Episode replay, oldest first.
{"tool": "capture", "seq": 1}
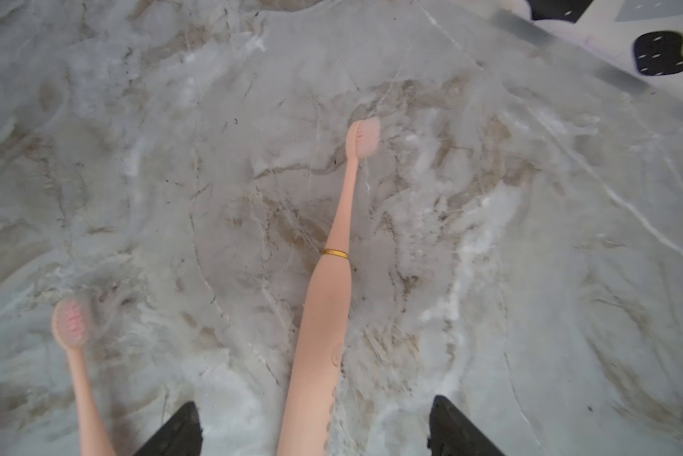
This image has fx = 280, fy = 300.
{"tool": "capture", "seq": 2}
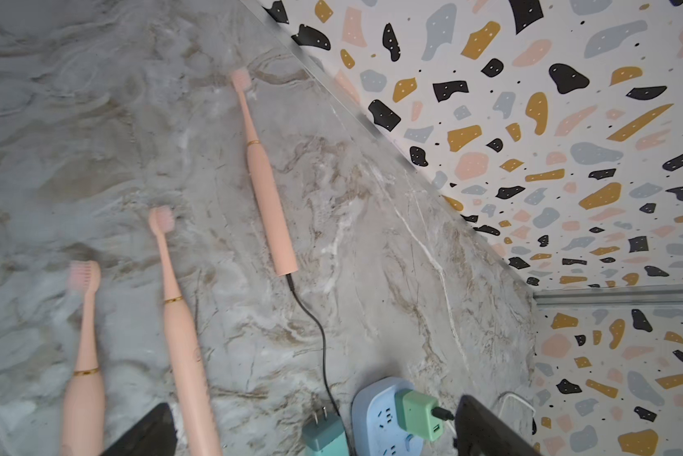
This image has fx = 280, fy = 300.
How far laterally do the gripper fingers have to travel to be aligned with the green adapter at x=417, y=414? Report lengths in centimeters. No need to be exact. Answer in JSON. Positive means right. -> {"right_cm": 12}
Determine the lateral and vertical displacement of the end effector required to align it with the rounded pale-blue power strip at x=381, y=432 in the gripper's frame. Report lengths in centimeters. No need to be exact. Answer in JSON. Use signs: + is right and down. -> {"right_cm": 8, "down_cm": 23}
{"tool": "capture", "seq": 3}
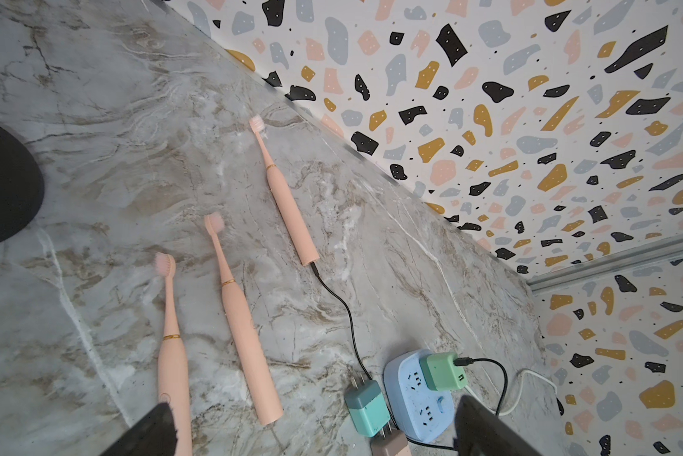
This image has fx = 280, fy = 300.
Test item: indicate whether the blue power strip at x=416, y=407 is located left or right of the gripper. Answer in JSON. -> {"value": "right"}
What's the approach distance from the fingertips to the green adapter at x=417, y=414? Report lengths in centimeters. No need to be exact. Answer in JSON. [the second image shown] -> {"value_cm": 15}
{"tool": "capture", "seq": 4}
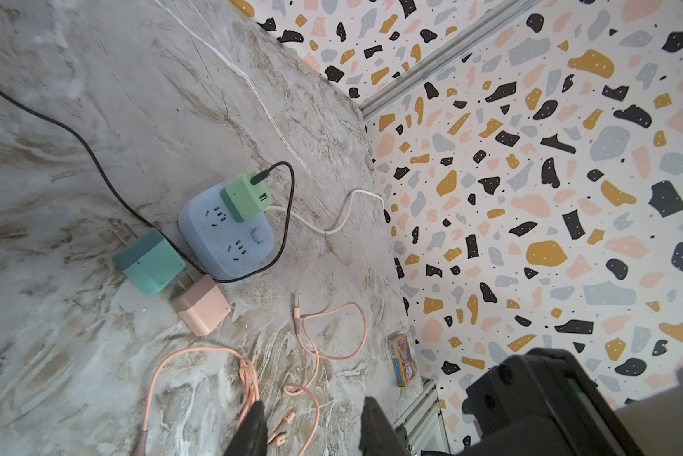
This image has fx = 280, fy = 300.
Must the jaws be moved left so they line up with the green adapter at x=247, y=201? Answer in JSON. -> {"value": true}
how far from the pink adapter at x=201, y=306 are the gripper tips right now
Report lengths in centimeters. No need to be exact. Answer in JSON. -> {"value_cm": 21}
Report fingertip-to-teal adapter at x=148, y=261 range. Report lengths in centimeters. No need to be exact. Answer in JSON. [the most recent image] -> {"value_cm": 21}
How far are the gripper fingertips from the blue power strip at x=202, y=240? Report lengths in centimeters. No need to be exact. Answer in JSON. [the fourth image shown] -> {"value_cm": 23}
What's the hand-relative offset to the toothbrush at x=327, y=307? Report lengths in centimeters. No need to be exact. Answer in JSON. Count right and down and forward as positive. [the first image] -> {"right_cm": 1, "down_cm": 0, "forward_cm": 5}
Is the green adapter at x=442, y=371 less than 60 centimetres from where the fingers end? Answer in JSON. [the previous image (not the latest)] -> {"value": true}
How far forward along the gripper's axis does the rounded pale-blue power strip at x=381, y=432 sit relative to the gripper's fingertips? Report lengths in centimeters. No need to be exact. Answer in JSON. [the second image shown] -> {"value_cm": 14}
